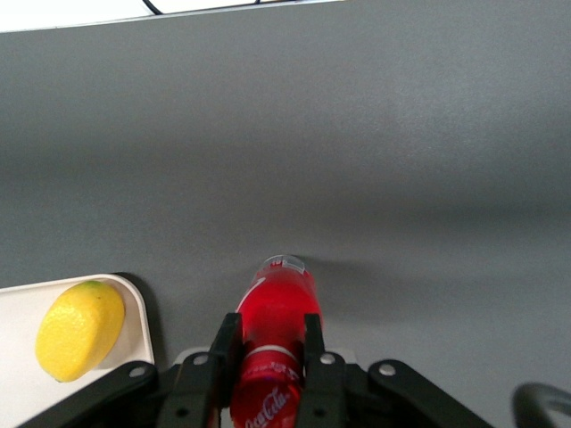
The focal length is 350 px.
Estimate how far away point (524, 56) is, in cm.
29.8
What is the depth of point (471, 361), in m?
0.297
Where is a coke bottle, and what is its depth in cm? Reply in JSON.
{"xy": [280, 296], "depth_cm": 16.7}
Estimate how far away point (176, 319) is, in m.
0.300
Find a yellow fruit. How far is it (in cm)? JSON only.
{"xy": [80, 329], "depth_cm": 24.8}
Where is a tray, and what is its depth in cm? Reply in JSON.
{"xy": [28, 390], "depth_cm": 30.0}
